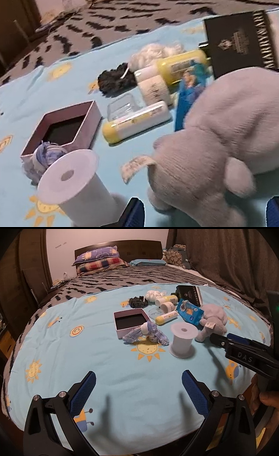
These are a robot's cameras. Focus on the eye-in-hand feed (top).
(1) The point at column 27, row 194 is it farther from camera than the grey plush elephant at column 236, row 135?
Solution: yes
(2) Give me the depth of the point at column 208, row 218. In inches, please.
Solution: About 4.4 inches.
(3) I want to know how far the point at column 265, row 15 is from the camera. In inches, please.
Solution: I'd say 9.0 inches.
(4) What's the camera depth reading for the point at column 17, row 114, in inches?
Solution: Maybe 16.3 inches.
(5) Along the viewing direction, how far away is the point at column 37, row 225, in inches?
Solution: Roughly 7.3 inches from the viewpoint.
